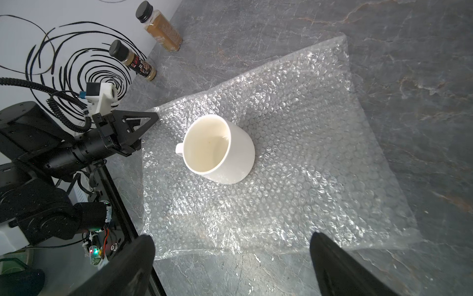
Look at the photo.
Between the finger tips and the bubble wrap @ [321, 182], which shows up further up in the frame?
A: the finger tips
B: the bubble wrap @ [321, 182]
B
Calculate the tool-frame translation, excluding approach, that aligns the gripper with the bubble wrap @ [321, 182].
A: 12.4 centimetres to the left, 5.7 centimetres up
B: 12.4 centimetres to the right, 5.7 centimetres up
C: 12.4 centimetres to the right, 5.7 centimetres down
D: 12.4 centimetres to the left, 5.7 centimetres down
C
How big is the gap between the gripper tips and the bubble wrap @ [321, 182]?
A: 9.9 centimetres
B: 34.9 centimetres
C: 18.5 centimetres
C
